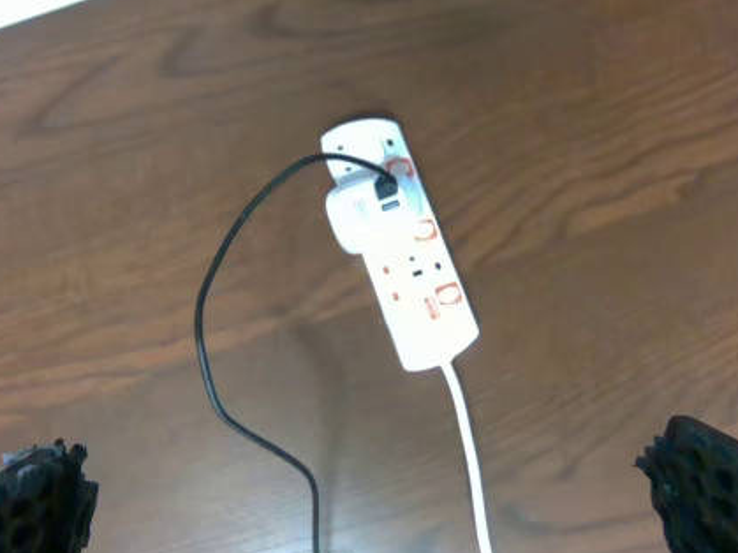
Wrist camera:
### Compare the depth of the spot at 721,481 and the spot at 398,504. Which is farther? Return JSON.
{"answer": "spot at 398,504"}

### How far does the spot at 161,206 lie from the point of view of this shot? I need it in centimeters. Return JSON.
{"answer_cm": 48.8}

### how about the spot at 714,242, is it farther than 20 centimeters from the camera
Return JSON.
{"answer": true}

